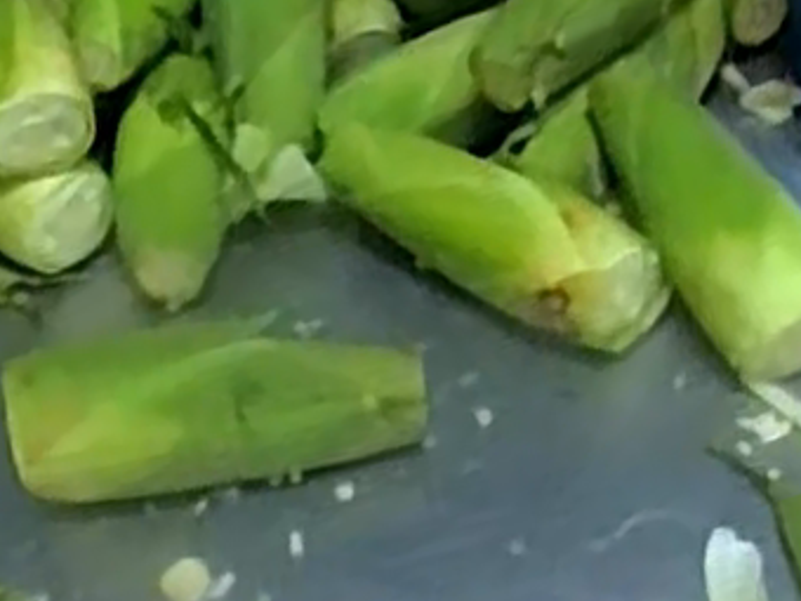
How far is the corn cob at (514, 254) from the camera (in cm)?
83.8
